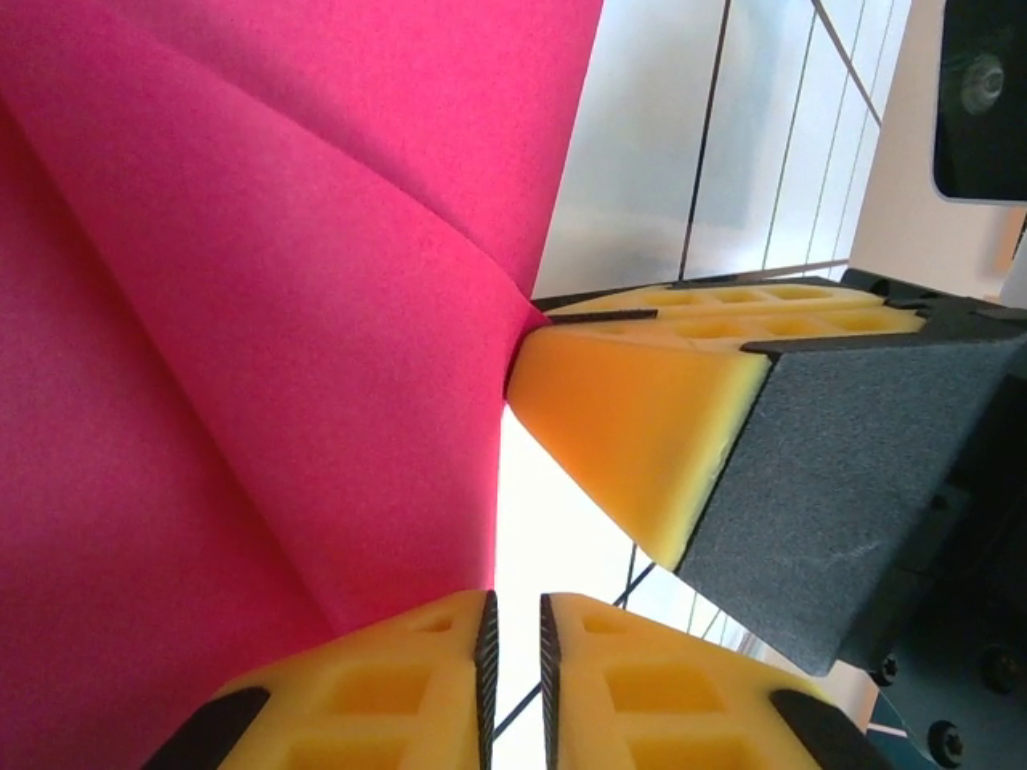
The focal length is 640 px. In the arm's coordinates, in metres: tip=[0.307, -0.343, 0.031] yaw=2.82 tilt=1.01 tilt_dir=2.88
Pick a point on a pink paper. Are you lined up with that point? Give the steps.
Pink paper: at (273, 231)
Where the gripper would land if it went straight down: (419, 573)
Gap right in the picture ~ -0.018 m
Gap up in the picture ~ 0.057 m
Picture right, in the arm's axes = (cos(yaw), sin(yaw)) = (cos(2.82), sin(2.82)) = (-0.949, 0.316)
Picture up, in the arm's axes = (-sin(yaw), cos(yaw)) = (-0.316, -0.949)
Move = gap right * picture right + gap up * picture up = -0.018 * (-0.949, 0.316) + 0.057 * (-0.316, -0.949) = (-0.001, -0.060) m
Target = tip + move = (0.307, -0.343) + (-0.001, -0.060) = (0.306, -0.403) m
Distance to move = sqrt((-0.001)**2 + (-0.060)**2) = 0.060 m
Lined up (within 0.02 m)? 0.060 >= 0.02, so no
